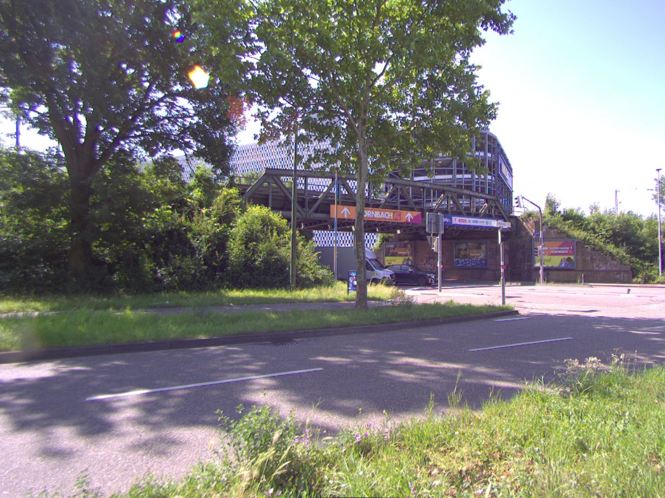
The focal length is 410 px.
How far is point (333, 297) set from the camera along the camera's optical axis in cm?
1727

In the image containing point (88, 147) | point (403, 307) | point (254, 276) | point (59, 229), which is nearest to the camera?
point (403, 307)

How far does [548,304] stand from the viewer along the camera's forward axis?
16377 millimetres

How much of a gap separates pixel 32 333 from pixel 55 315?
206 centimetres

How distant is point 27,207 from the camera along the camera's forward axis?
16.7 metres

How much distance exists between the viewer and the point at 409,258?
46788 millimetres

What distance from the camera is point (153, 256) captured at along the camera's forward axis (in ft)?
67.7

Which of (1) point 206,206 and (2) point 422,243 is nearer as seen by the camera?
(1) point 206,206

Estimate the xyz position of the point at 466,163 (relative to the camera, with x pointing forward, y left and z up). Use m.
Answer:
(13.98, -4.68, 2.87)

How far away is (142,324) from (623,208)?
54.5 meters

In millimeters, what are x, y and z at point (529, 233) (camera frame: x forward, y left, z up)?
(40769, -20254, 1524)

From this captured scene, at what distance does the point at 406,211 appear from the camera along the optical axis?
118ft

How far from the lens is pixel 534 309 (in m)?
14.6

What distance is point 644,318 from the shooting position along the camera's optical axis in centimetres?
1136

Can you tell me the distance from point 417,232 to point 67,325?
1675 inches

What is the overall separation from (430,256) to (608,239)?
58.6ft

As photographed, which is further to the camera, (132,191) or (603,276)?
(603,276)

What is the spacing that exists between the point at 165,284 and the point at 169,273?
0.57 meters

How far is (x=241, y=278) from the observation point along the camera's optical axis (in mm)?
20725

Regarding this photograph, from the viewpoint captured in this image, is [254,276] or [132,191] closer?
[132,191]

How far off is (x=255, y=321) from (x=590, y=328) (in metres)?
8.07

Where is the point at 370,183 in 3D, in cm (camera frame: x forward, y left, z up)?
(1471, -138, 229)

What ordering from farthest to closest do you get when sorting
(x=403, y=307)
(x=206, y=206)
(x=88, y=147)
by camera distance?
(x=206, y=206)
(x=88, y=147)
(x=403, y=307)
